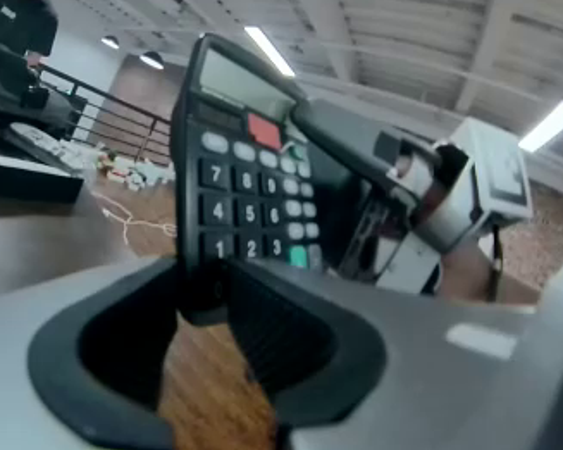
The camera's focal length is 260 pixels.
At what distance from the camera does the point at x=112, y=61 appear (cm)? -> ~384.1 centimeters
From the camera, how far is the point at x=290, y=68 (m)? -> ~2.955 meters
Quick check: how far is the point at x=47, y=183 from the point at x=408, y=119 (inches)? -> ~159.2 inches
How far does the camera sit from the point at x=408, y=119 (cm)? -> ~347.8 centimeters
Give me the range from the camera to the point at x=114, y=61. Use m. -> ~3.868 meters
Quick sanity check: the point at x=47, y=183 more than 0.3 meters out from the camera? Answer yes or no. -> yes
